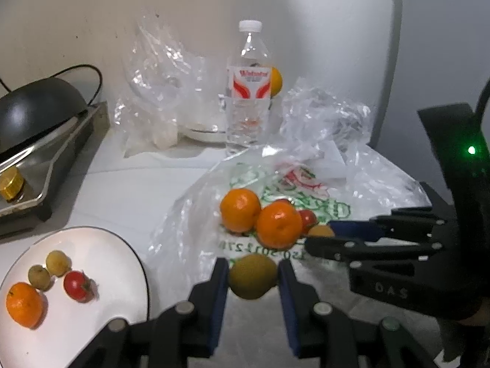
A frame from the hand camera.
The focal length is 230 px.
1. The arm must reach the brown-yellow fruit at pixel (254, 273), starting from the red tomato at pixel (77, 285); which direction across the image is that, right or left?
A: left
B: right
B
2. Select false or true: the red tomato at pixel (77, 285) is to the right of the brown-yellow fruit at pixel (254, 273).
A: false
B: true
A
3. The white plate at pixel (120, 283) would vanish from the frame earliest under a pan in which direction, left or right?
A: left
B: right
B
